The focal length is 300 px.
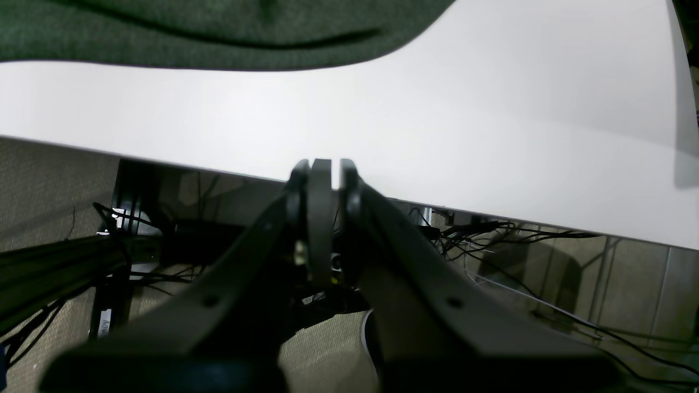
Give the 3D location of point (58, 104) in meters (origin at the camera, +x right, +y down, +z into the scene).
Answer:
(-0.111, -0.036, 0.113)

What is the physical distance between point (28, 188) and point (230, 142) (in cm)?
82.3

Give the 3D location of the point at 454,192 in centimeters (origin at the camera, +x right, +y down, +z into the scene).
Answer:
(6.6, -0.3, 18.3)

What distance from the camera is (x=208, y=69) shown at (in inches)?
5.25

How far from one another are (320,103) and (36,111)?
113mm

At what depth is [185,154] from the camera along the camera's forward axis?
12.9 centimetres

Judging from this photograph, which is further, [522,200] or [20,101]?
[522,200]

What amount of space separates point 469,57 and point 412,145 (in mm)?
75

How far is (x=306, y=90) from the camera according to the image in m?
0.149

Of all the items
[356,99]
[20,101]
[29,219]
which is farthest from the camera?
[29,219]

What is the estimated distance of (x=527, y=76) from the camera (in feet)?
0.689

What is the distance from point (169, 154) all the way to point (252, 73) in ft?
0.171

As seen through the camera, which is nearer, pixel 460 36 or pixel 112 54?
pixel 112 54

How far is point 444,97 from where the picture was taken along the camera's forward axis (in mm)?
184

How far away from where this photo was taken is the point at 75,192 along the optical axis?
0.676 metres

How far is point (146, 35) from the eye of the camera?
122 mm

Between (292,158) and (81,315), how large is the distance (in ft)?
2.537

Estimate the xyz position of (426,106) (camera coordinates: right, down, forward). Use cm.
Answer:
(4.8, -5.4, 17.9)

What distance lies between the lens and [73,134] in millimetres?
115

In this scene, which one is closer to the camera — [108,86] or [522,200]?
[108,86]

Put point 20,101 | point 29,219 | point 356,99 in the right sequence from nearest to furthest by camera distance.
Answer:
1. point 20,101
2. point 356,99
3. point 29,219

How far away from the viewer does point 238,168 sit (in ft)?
0.447
